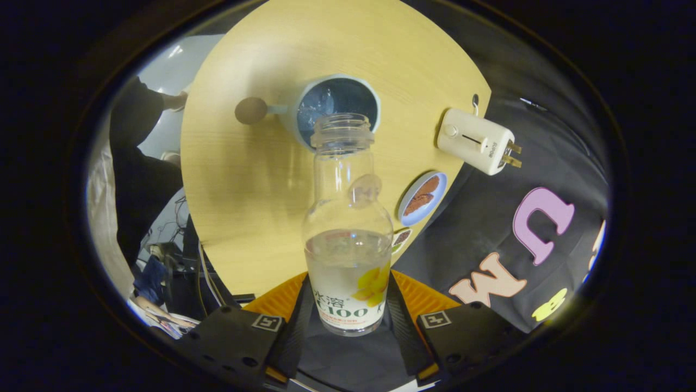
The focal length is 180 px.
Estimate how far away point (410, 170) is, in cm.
41.2
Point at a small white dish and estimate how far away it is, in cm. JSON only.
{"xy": [419, 214], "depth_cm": 55.9}
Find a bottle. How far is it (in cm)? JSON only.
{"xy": [346, 227], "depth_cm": 9.7}
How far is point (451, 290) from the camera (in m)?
0.68
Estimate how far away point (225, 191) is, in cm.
21.7
